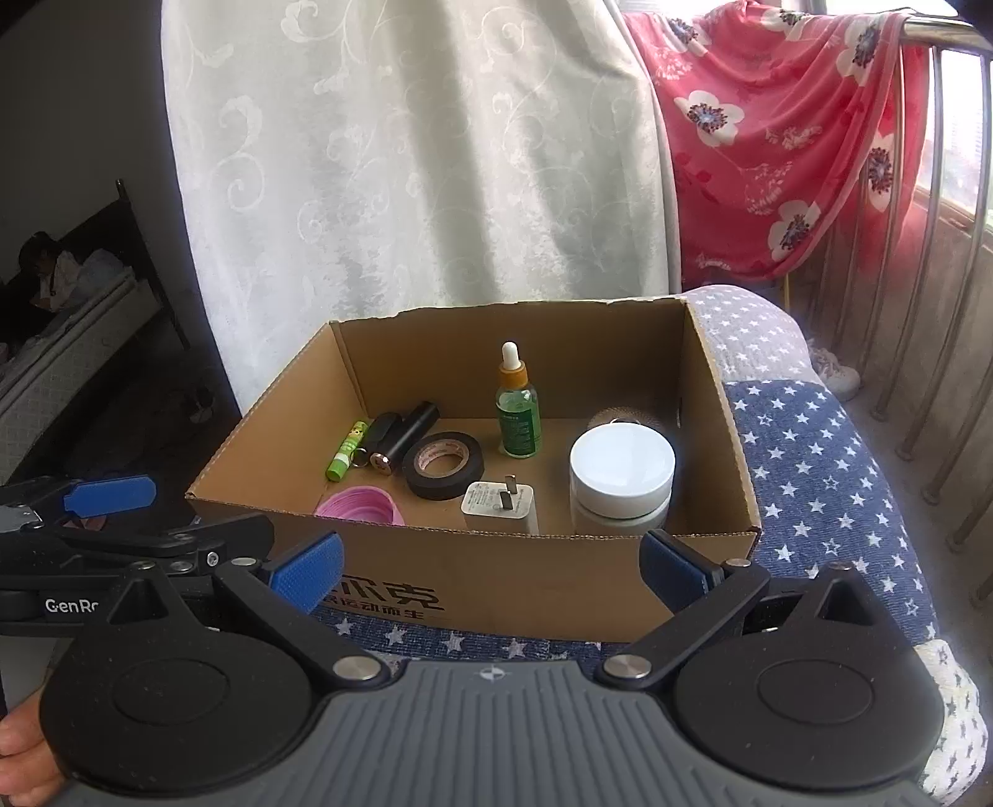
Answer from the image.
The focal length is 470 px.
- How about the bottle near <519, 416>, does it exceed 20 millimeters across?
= Yes.
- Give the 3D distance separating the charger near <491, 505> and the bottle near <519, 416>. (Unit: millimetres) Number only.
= 91
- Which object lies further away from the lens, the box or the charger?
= box
